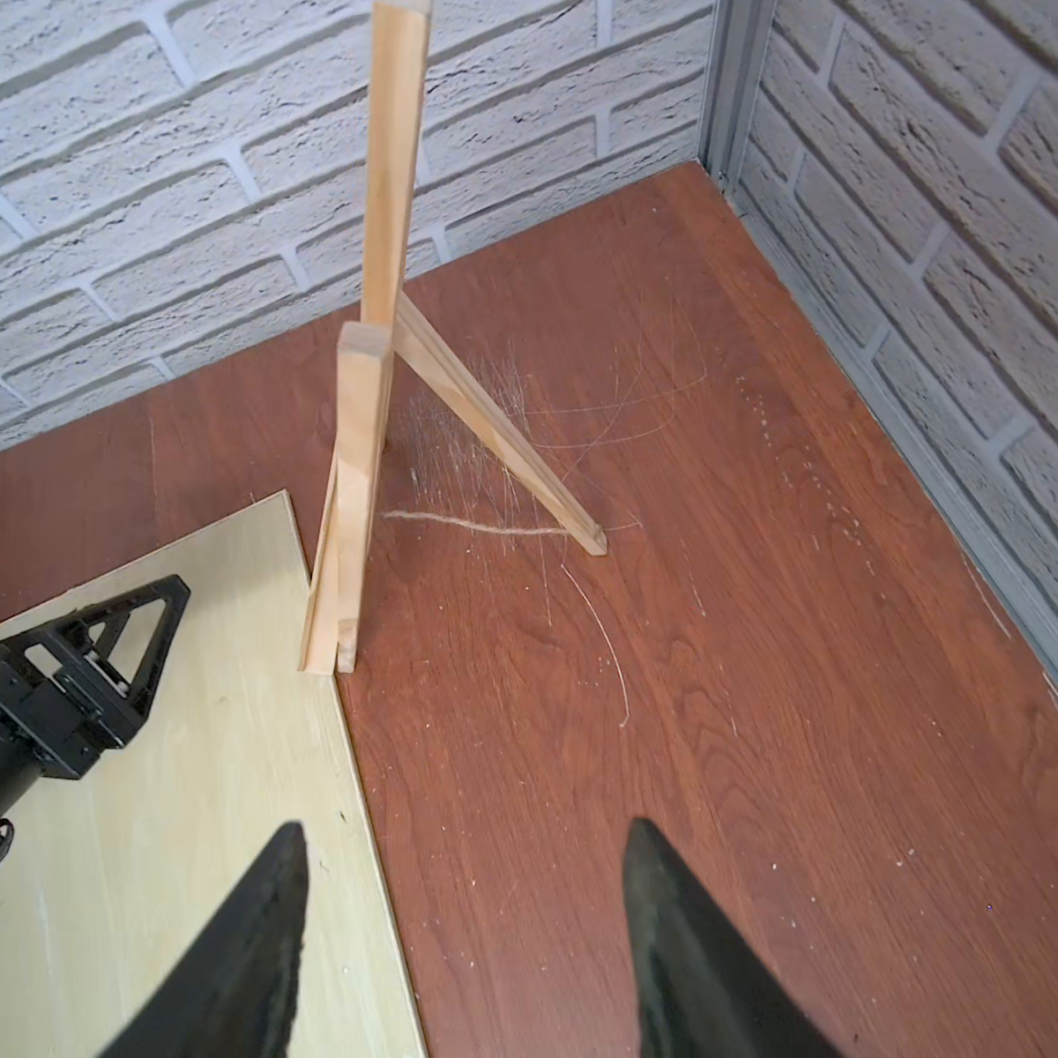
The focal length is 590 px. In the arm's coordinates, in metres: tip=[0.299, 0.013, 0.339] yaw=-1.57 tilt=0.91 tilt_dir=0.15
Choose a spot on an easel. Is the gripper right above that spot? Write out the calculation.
Easel: at (389, 328)
Where the gripper would land: (566, 823)
Error right in the image ≈ -0.041 m
Error up in the image ≈ 0.150 m
Image right, in the arm's axes = (cos(yaw), sin(yaw)) = (cos(-1.57), sin(-1.57)) = (0.001, -1.000)
Image up, in the arm's axes = (-sin(yaw), cos(yaw)) = (1.000, 0.001)
Move = error right × image right + error up × image up = -0.041 × (0.001, -1.000) + 0.150 × (1.000, 0.001) = (0.150, 0.041) m
Goal = tip + move = (0.299, 0.013) + (0.150, 0.041) = (0.449, 0.054) m
Length of the move = √(0.150² + 0.041²) = 0.156 m
Lined up (within 0.02 m)? 0.156 ≥ 0.02, so no
